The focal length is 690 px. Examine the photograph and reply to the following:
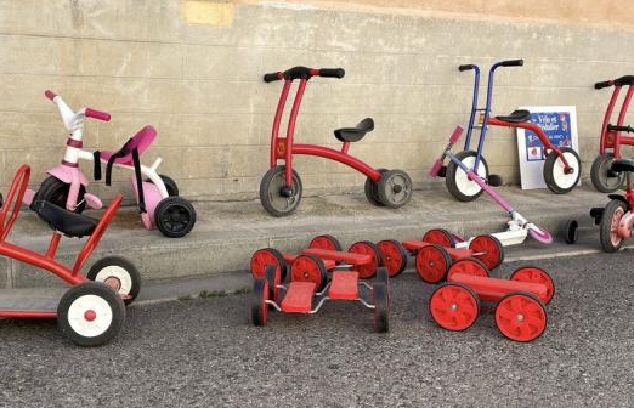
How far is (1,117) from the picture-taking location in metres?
5.31

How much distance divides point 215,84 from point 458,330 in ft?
10.8

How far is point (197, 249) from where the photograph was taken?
188 inches

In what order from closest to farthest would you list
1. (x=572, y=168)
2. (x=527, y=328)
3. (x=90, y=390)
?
1. (x=90, y=390)
2. (x=527, y=328)
3. (x=572, y=168)

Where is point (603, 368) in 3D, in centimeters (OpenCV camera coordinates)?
(136, 78, 338)

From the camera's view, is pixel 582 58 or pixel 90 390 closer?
pixel 90 390

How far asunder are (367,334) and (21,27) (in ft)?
11.8

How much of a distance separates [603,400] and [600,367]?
372 millimetres

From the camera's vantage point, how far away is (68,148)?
188 inches

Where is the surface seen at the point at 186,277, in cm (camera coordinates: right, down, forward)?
(-90, 51, 474)

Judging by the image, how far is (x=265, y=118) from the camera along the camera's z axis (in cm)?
632

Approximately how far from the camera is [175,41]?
581 centimetres

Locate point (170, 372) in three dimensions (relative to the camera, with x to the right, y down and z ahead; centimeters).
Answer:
(-67, 77, 316)

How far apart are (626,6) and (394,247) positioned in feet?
16.4

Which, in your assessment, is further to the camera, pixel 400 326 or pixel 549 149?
pixel 549 149

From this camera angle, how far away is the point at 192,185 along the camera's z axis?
6134mm

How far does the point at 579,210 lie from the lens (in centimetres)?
661

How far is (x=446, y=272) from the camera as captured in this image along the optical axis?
4605 millimetres

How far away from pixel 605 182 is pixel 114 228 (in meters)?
5.29

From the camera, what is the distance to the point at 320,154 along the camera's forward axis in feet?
19.5

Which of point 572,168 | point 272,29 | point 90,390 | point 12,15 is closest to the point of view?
point 90,390

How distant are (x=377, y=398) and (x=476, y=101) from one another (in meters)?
4.70

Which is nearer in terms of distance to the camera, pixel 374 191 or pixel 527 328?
pixel 527 328
